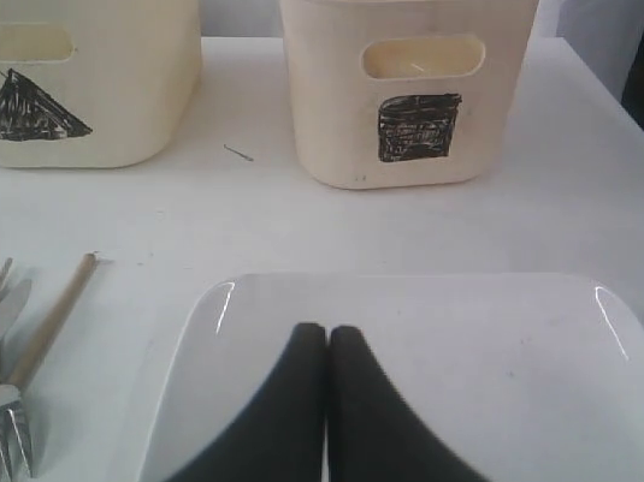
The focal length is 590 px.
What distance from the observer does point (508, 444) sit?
0.958 ft

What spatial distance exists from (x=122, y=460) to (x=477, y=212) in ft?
0.939

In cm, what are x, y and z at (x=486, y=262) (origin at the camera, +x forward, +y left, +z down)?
(39.6, -11.0, 1.4)

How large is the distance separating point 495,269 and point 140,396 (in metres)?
0.229

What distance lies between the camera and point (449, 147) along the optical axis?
1.436 ft

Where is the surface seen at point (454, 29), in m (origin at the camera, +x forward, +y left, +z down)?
(0.365, -0.083, -0.133)

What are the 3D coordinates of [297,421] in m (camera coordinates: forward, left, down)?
(0.076, 0.003, 0.023)

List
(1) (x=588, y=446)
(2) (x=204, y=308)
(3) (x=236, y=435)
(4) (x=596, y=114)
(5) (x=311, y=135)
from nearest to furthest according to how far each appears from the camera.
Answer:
1. (3) (x=236, y=435)
2. (1) (x=588, y=446)
3. (2) (x=204, y=308)
4. (5) (x=311, y=135)
5. (4) (x=596, y=114)

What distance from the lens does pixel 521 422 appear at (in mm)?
302

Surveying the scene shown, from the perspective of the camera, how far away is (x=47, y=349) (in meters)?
0.346

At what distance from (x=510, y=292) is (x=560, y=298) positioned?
2.9cm

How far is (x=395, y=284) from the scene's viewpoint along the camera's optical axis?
37.4 cm

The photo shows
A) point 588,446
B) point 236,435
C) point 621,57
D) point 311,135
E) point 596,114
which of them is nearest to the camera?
point 236,435

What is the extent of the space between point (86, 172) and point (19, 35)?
0.116 meters

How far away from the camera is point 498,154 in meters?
0.504

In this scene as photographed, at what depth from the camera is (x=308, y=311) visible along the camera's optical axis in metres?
0.107

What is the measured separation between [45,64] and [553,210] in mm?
380

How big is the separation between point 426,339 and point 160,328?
0.511ft

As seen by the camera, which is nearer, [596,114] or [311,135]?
[311,135]

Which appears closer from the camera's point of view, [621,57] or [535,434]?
[535,434]

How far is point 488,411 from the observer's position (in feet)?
1.005

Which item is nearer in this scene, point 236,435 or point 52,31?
point 236,435

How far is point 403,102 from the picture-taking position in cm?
40.4
